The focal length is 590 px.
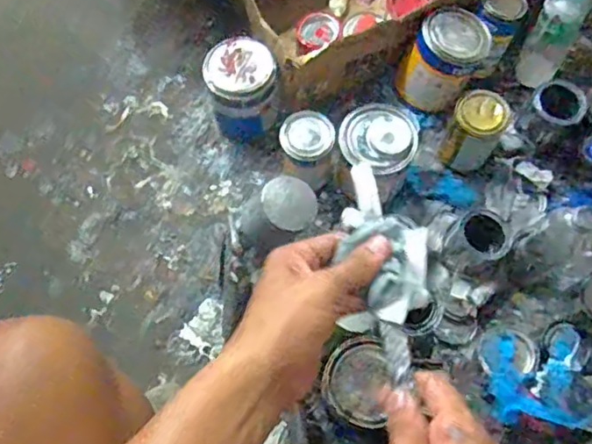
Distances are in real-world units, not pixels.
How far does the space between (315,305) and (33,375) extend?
0.178 metres

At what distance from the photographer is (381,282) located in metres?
0.411

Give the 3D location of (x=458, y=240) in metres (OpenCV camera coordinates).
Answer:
(0.228, 0.026, 0.840)

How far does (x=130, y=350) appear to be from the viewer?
32.83 inches

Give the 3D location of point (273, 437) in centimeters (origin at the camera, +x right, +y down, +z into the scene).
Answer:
(-3.0, 28.3, 78.6)

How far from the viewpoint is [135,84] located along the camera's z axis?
3.198 ft

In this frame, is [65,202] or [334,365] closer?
[334,365]

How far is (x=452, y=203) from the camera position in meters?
0.902

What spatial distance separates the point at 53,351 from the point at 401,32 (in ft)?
2.278

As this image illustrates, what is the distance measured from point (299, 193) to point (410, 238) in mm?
340

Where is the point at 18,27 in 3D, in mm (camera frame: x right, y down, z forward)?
(-495, -347, 1039)

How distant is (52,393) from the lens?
360 mm

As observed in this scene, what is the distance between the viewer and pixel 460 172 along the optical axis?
2.983 ft

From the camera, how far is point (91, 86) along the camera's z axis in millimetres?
1007

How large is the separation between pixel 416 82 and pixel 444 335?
375 millimetres

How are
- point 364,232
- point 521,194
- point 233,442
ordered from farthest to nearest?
point 521,194 → point 364,232 → point 233,442

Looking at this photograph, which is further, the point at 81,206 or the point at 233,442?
the point at 81,206

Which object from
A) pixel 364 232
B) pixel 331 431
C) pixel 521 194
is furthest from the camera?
pixel 521 194

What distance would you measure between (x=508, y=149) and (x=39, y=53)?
81.2 cm

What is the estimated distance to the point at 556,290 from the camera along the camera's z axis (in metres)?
0.855

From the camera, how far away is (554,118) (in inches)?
34.22

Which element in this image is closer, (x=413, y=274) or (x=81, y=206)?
(x=413, y=274)

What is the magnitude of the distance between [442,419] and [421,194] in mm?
579
